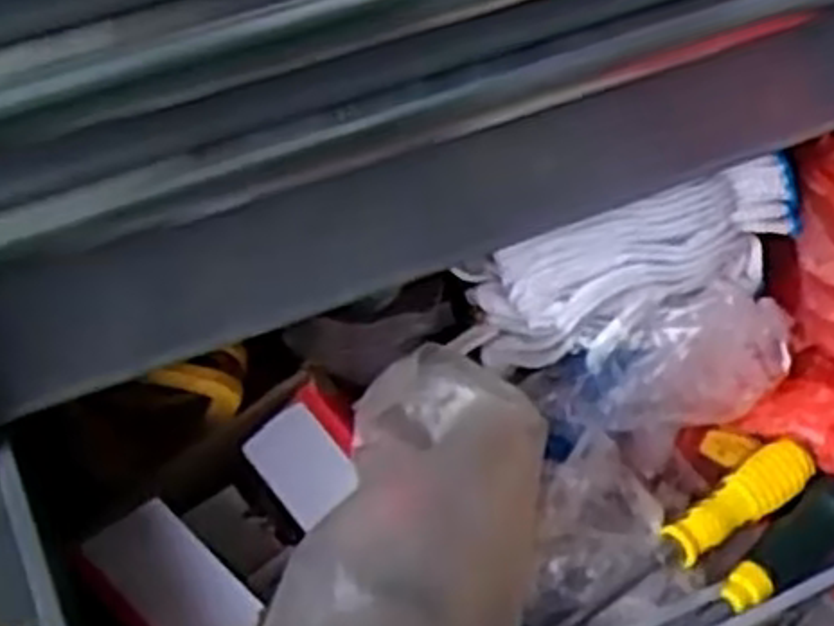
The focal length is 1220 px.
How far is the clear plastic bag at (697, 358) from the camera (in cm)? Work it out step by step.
Edges: (590, 419), (789, 316)
Physical size ≈ 12.2 cm
Apparent size = √((789 − 590)² + (419 − 316)²) = 224 px
Depth = focal length × physical size ÷ apparent size = 1220 × 12.2 ÷ 224 = 66.4 cm
